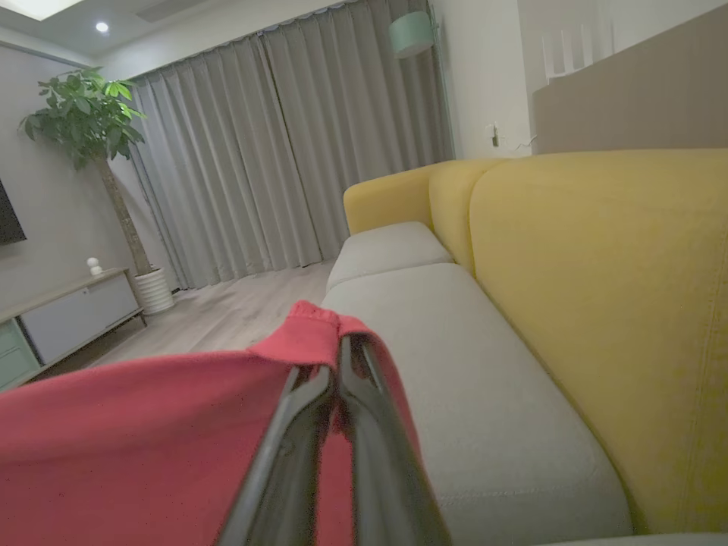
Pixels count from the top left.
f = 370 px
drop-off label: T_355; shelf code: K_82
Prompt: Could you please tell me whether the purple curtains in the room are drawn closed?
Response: The curtains do look drawn closed, but they are grey rather than purple.

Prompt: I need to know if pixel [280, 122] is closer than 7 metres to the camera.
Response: Yes.

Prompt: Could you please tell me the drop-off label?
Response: It is T_355.

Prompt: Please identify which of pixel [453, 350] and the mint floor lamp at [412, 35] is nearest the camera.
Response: Pixel [453, 350].

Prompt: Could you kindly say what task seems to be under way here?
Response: The gripper seems to be picking up or moving a piece of red cloth near the sofa.

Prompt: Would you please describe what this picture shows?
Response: A gripper holds a piece of red fabric beside a sofa with grey seats and a yellow back, in a living room with a potted plant, a low cabinet and long curtains.

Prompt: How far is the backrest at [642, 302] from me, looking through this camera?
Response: ~0.45 metres.

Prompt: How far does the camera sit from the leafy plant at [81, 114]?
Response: ~2.57 metres.

